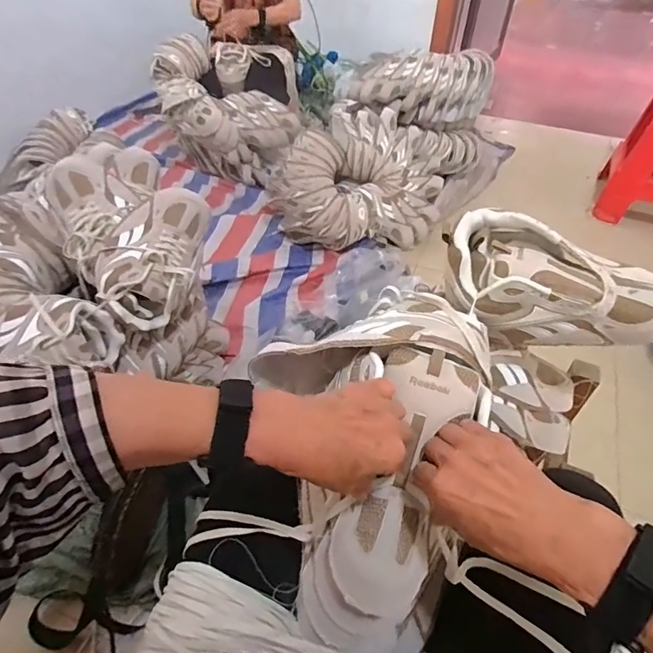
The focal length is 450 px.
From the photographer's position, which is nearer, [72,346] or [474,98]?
[72,346]

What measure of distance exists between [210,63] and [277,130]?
15.52 inches

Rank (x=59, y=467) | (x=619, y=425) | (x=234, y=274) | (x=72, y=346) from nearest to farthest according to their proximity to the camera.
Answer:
(x=59, y=467), (x=72, y=346), (x=619, y=425), (x=234, y=274)

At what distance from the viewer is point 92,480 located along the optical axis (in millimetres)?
276

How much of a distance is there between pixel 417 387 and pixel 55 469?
275 millimetres

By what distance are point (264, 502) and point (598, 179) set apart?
1.96 meters

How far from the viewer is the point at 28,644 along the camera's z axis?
2.577 feet

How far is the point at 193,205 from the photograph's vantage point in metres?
0.83

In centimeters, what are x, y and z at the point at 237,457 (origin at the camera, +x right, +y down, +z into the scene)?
(-19.1, 27.9, 96.4)

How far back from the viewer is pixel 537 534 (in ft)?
0.93

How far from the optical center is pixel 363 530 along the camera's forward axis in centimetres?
38.2

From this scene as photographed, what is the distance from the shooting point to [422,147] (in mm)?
1746

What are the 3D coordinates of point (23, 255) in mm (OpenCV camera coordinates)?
(-598, -140, 891)

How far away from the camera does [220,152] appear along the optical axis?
180.4 centimetres

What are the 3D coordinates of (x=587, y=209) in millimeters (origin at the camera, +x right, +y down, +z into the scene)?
(1047, -471, 1817)

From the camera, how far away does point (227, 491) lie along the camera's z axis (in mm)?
946

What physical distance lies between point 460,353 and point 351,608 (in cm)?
23.6

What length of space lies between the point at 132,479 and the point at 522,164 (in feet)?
6.76

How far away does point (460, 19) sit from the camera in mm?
2382

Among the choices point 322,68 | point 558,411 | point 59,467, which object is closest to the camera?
point 59,467

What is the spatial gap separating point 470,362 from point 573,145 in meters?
2.30

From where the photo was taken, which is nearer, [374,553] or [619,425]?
[374,553]

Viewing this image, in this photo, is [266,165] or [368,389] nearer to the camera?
[368,389]
